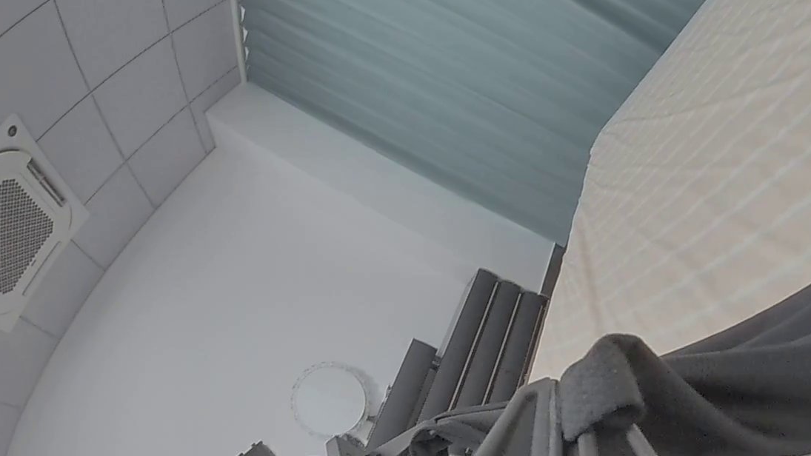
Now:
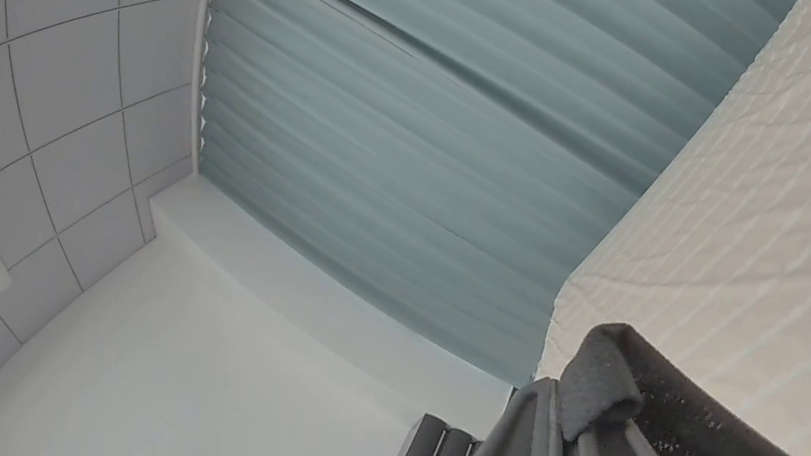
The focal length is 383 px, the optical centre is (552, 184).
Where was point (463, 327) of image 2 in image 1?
[507, 190]
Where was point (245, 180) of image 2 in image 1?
[293, 80]
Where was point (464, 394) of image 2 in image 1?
[514, 250]
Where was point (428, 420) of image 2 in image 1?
[481, 275]
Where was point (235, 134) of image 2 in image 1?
[278, 38]
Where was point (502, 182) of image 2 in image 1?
[537, 49]
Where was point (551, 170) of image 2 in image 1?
[581, 35]
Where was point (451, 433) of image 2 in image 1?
[502, 285]
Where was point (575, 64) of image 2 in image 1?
out of view
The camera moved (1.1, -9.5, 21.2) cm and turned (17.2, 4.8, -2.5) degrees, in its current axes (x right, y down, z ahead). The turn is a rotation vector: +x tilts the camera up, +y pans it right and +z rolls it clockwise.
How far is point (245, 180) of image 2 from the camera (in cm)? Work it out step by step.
In image 1: (293, 80)
Lens distortion: too large to triangulate
Depth by eye ≈ 216.3 cm
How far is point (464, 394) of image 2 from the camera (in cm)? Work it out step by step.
In image 1: (514, 250)
Lens distortion: too large to triangulate
Depth by eye ≈ 227.9 cm
